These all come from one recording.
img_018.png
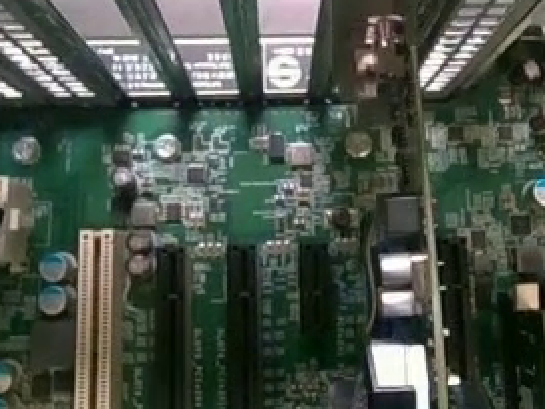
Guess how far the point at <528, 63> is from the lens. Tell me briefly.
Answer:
About 0.234 m from the camera.
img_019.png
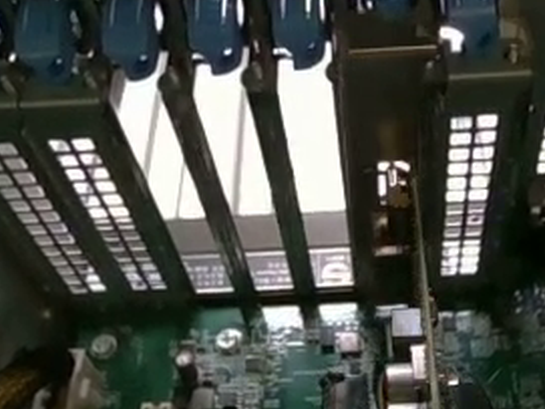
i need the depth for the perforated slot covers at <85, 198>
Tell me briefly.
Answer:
About 0.228 m.
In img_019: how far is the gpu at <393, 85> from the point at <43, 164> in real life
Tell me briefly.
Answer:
Close to 0.094 m.
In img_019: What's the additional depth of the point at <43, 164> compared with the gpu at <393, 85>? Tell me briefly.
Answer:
It's 0.028 m farther away.
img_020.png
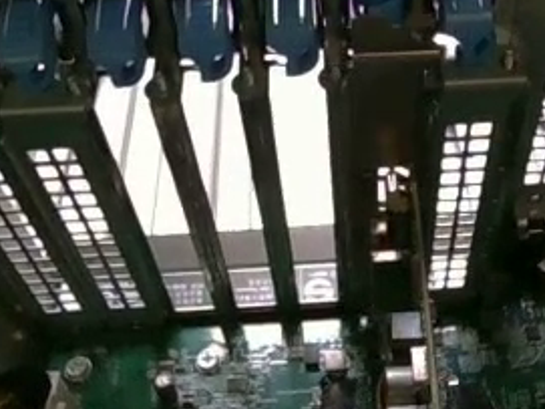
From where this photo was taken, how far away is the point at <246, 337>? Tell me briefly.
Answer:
0.269 m.
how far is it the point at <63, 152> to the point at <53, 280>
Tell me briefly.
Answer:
Roughly 0.065 m in a straight line.
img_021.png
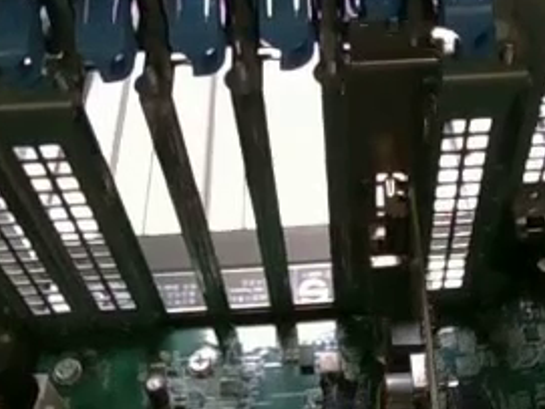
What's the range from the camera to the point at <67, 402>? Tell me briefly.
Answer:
The depth is 0.258 m.
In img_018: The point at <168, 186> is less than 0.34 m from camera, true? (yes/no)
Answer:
Yes.
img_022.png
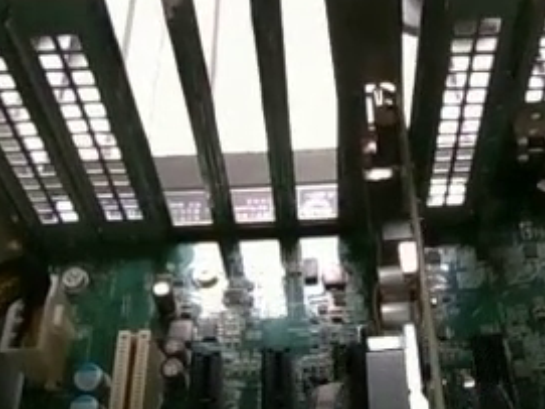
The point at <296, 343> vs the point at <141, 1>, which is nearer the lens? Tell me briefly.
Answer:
Pretty sure it's the point at <296, 343>.
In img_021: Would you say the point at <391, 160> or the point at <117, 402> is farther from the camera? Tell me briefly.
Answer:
The point at <117, 402>.
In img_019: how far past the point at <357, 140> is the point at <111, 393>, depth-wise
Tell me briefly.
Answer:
I'd say 0.069 m.
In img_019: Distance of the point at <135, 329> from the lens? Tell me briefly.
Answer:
It's about 0.281 m away.
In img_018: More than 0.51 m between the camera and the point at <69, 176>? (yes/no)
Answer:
No.
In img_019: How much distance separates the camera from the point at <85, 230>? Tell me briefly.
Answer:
The point at <85, 230> sits about 0.242 m away.
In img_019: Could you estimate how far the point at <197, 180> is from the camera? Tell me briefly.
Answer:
About 0.219 m from the camera.
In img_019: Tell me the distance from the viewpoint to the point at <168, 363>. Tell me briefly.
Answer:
It's about 0.273 m away.
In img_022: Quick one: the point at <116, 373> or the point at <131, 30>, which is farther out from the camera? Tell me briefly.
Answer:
The point at <131, 30>, I'd say.
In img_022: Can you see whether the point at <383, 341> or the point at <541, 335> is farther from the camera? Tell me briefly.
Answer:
I'd go with the point at <541, 335>.
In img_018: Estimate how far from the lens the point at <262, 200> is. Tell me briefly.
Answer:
Its depth is about 0.242 m.
